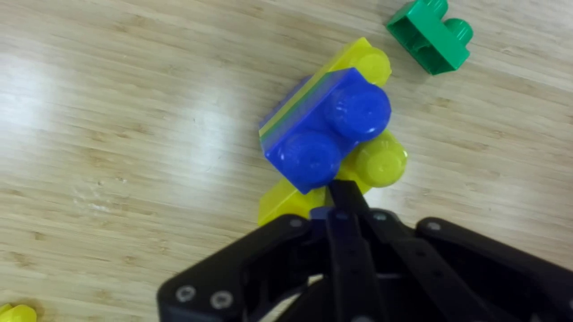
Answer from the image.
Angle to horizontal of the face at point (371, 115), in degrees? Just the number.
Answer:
6
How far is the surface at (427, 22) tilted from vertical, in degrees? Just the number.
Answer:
84
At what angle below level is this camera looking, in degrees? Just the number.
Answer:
75
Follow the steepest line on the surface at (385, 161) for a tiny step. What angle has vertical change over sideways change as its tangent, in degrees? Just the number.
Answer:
7
